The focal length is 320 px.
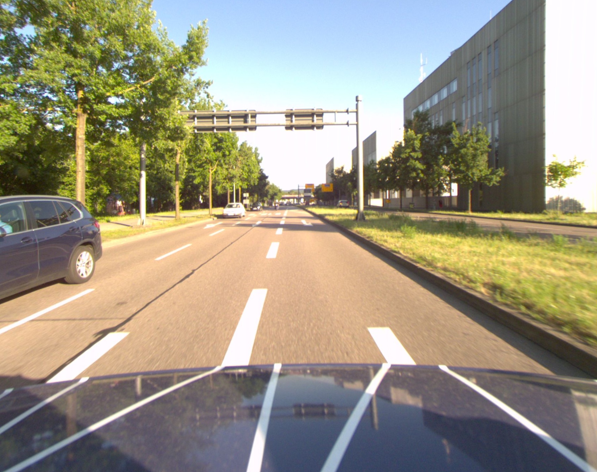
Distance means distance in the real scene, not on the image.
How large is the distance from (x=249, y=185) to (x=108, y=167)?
31.9 metres

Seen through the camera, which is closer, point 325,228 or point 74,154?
point 74,154

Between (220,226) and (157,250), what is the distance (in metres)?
9.22

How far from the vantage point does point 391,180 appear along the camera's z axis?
175 ft

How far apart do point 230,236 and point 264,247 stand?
405 cm

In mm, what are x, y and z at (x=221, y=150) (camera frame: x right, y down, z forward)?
(-8146, -8819, 31839)

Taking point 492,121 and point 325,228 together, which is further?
point 492,121

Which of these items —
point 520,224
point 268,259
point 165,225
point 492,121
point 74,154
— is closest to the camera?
point 268,259

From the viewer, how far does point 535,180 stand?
111 ft

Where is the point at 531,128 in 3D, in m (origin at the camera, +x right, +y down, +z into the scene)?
(23.63, -11.18, 33.66)

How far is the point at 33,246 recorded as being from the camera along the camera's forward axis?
4.94 metres

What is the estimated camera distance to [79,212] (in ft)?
21.5

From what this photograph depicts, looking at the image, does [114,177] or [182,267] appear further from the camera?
[114,177]

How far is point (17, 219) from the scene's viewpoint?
4941 mm

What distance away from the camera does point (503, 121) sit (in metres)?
37.7

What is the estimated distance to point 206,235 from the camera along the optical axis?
1552 cm

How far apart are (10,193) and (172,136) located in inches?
529

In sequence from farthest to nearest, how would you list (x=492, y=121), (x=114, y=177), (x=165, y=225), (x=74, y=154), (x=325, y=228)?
(x=492, y=121) > (x=114, y=177) > (x=165, y=225) > (x=325, y=228) > (x=74, y=154)

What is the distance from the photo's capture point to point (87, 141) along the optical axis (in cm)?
1337

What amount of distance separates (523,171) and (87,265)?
1613 inches

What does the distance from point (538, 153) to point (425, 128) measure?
13.1m

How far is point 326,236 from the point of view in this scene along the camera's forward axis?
47.8ft

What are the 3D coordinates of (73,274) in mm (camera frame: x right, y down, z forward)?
(-4304, 718, 5926)
